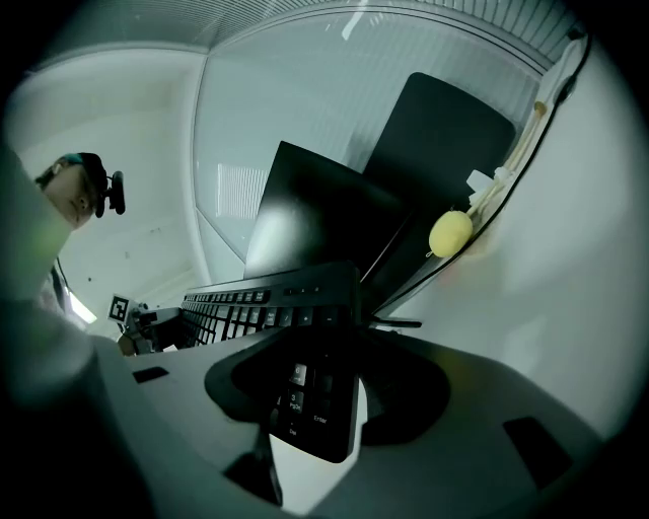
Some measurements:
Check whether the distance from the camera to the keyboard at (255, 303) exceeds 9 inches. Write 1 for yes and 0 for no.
0
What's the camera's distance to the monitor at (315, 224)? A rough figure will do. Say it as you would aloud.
Thirteen inches
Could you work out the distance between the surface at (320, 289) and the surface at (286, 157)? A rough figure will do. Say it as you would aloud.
Fourteen inches
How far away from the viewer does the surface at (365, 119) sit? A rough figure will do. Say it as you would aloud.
Twelve inches
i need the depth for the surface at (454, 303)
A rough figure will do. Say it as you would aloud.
Seven inches
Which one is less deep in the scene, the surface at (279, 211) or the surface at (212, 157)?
The surface at (279, 211)
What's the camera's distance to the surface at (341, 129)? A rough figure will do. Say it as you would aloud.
Fourteen inches
